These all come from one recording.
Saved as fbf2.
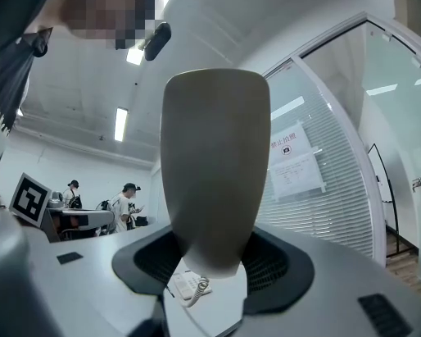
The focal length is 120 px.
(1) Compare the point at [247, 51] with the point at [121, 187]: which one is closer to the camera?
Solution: The point at [247, 51].
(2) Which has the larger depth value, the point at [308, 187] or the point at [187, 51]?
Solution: The point at [187, 51].
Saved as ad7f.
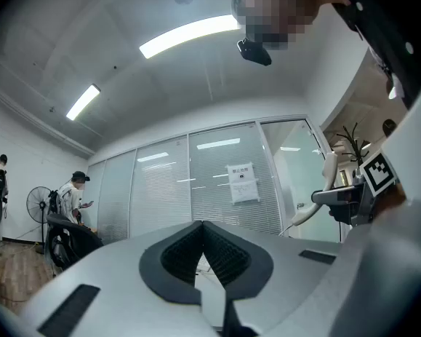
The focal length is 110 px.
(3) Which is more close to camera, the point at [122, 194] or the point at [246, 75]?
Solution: The point at [122, 194].
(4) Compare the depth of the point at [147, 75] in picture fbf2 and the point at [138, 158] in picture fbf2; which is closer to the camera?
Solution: The point at [147, 75] in picture fbf2.
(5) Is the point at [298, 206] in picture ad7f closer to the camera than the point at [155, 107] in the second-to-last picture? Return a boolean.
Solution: True
